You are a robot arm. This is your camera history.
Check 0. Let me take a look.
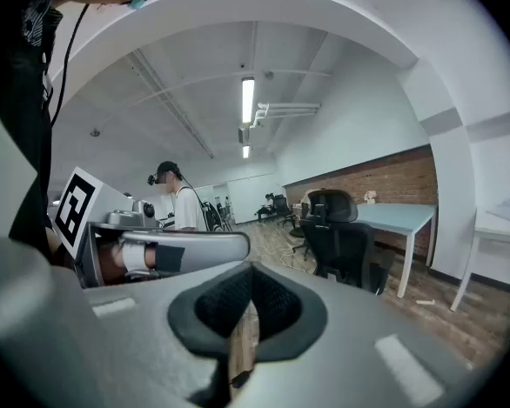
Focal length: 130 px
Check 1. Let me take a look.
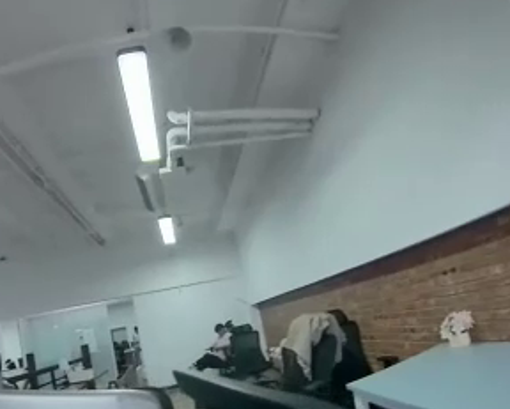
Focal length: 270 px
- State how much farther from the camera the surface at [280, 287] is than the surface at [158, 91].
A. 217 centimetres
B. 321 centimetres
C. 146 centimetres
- C.
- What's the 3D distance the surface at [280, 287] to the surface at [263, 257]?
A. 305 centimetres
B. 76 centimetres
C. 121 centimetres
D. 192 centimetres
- B.
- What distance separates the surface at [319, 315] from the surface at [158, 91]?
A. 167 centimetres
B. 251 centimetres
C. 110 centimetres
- B.
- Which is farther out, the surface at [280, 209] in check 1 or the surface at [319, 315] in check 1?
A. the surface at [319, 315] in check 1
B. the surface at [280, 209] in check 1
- B.
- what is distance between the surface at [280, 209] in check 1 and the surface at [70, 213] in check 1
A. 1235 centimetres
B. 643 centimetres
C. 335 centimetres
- C.
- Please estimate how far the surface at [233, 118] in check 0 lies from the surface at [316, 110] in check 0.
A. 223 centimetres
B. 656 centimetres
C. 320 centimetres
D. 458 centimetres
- A.
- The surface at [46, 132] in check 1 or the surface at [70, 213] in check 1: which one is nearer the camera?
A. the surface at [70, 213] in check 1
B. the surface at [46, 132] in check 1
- B.
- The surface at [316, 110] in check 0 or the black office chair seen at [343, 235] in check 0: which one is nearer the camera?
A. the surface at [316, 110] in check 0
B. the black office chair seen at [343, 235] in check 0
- B.
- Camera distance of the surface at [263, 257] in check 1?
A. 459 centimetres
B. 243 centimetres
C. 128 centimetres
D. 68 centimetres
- A.
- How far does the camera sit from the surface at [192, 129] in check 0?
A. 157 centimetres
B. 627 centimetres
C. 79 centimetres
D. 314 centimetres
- D.
